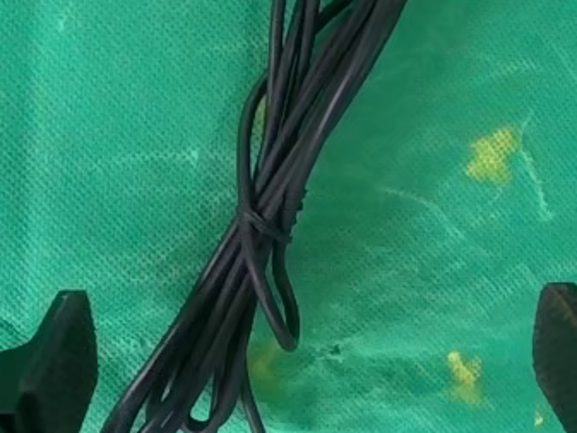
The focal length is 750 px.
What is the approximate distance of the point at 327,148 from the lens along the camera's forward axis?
7.12 inches

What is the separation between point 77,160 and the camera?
0.17m

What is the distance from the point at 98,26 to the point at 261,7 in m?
0.04

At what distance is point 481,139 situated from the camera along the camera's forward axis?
190 mm

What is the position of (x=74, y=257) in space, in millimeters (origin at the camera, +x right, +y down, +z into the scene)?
(-50, 10, 171)

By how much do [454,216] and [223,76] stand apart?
6.8 centimetres

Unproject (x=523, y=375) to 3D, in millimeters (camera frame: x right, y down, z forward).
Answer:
(64, 44, 202)

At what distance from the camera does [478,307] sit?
196mm

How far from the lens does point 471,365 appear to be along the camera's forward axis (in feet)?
0.65

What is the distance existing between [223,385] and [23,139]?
7.3 cm

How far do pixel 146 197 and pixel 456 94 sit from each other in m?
0.08

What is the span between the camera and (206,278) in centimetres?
17.2

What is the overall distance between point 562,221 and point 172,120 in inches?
4.12

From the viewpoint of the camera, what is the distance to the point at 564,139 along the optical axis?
19.6 centimetres

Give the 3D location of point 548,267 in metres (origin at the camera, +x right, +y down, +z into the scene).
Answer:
(0.069, 0.014, 0.199)

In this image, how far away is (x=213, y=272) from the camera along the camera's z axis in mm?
172

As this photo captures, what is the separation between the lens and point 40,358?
0.12 meters

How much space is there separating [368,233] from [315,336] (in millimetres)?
29
